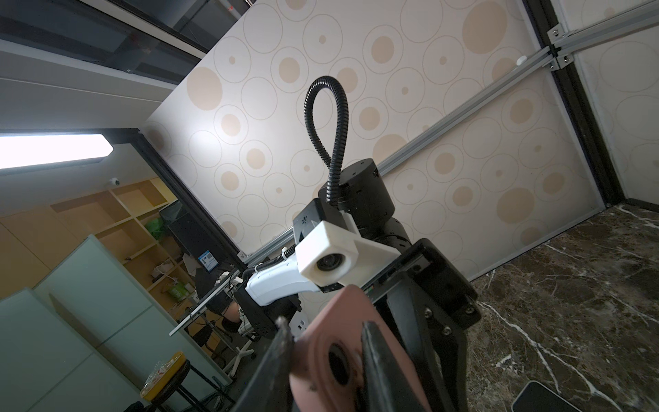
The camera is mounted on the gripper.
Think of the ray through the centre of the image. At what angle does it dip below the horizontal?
14°
